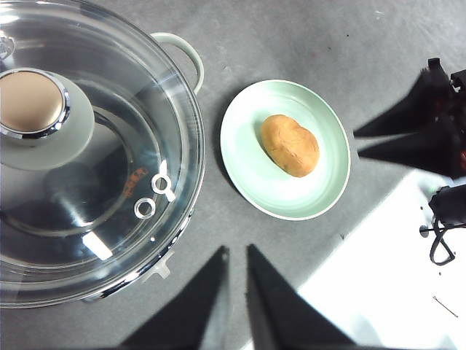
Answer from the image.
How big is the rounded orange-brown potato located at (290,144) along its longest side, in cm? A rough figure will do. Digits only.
9

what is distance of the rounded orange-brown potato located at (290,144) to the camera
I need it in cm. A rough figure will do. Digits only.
44

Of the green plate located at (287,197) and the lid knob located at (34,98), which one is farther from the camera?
green plate

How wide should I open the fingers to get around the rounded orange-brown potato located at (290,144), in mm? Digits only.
62

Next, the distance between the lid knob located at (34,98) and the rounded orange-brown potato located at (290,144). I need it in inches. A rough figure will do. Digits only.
12

